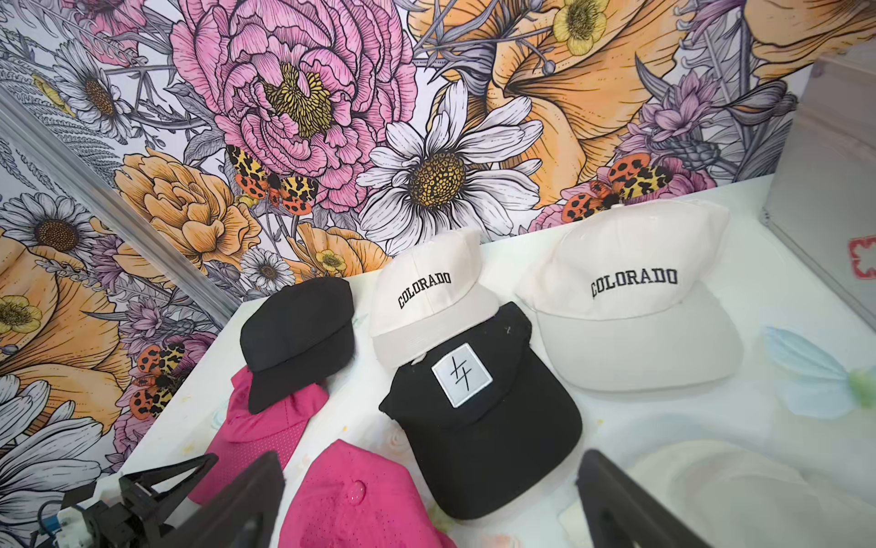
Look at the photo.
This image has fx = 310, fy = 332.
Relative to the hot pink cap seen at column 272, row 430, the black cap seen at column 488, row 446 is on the right in the image.
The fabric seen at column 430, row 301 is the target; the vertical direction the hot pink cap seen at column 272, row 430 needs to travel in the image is up.
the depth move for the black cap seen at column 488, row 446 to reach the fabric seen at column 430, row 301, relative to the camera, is farther
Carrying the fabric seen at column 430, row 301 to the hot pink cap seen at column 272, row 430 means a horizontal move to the left in the frame.
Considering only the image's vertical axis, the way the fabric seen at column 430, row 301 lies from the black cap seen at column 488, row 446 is up.
